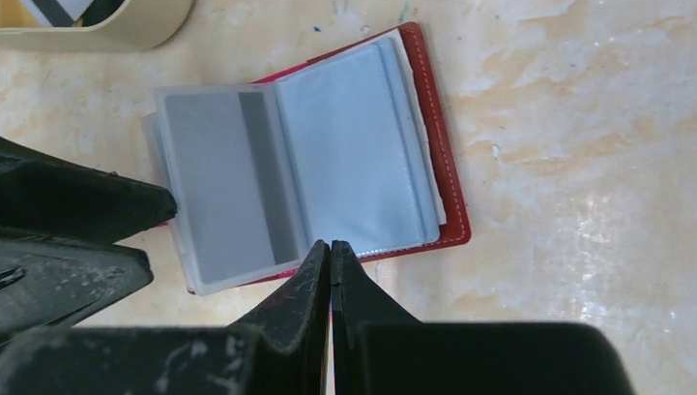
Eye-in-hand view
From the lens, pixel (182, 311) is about 0.246 metres away.
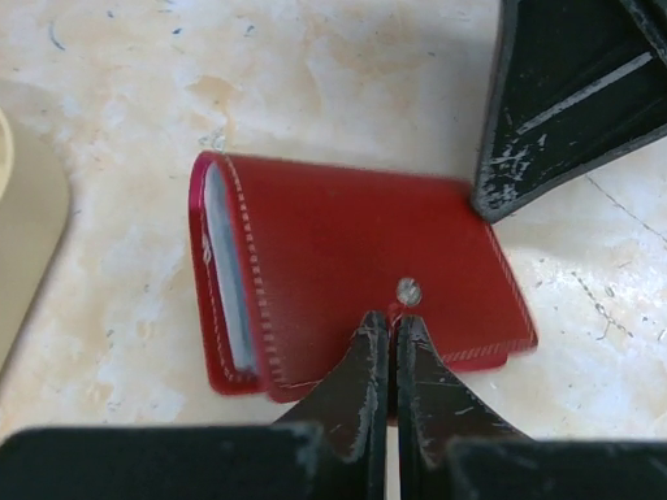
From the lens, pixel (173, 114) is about 0.256 metres away.
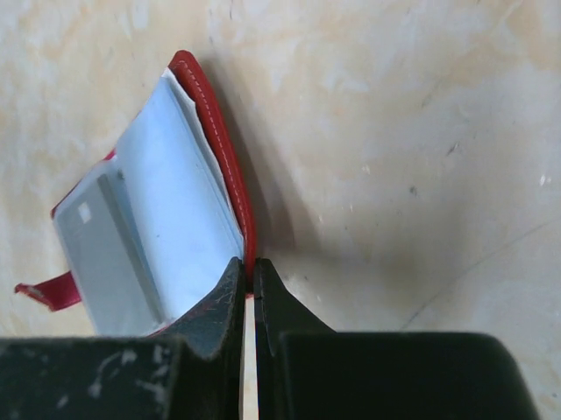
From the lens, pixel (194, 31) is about 0.171 metres away.
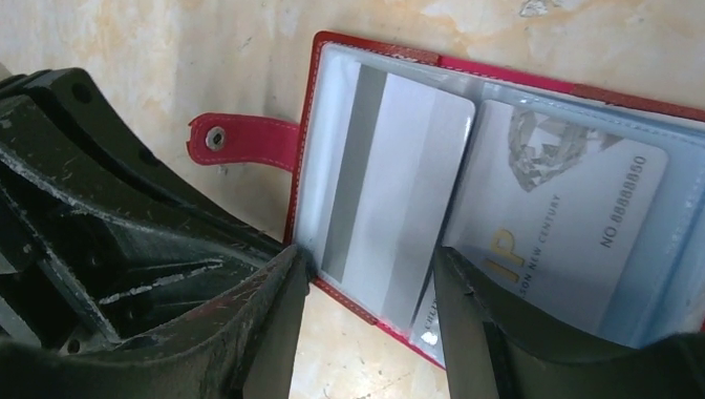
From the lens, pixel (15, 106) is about 0.149 metres away.
